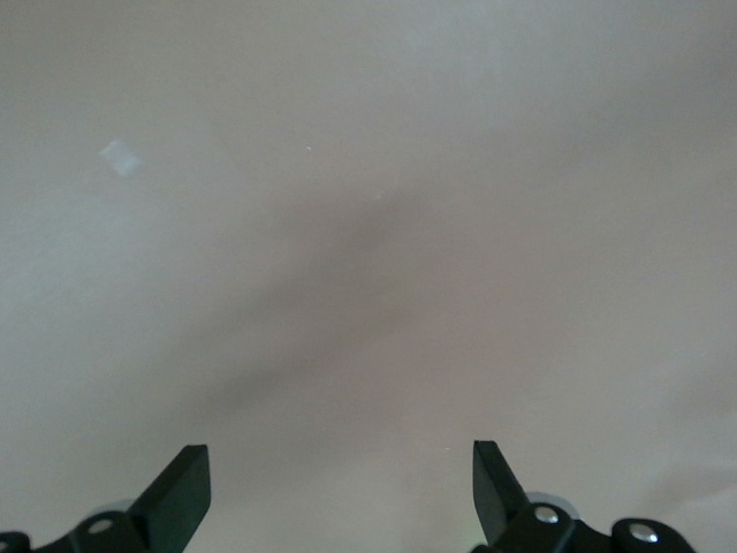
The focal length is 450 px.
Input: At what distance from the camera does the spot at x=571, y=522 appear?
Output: around 10.1 cm
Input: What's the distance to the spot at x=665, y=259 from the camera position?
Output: around 45.7 cm
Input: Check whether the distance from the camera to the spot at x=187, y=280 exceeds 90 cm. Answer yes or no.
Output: no
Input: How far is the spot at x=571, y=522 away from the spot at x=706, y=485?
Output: around 63.7 cm
